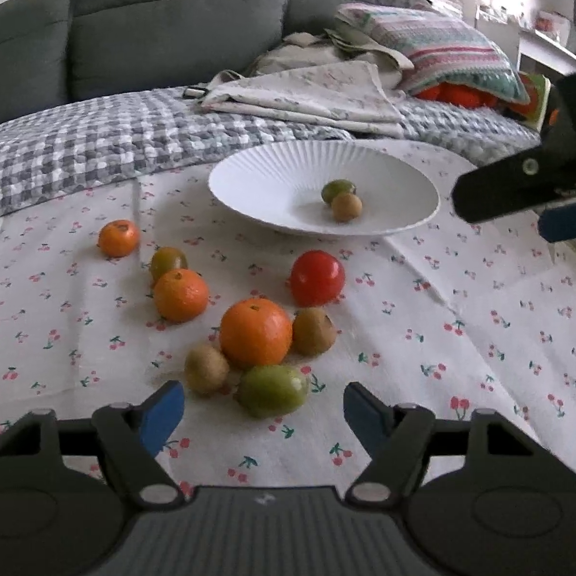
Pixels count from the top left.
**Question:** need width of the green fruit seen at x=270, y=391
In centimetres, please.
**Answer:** Best guess: 3.6 centimetres.

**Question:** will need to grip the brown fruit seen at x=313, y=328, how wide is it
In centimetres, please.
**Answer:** Maybe 2.6 centimetres.

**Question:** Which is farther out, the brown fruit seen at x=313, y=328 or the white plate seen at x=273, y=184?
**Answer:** Probably the white plate.

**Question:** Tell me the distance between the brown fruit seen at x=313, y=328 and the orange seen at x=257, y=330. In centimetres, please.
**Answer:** Straight line: 3.5 centimetres.

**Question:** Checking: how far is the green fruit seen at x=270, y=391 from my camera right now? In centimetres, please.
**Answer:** Its depth is about 17.5 centimetres.

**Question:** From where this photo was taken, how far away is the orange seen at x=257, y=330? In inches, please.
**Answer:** Roughly 7.7 inches.

